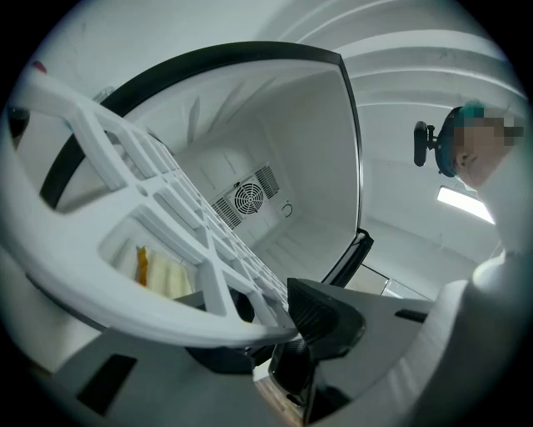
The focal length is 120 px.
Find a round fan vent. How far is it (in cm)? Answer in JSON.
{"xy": [248, 196], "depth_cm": 32.1}
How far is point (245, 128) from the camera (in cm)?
25.2
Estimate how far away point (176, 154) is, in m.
0.191
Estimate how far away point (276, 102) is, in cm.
19.5
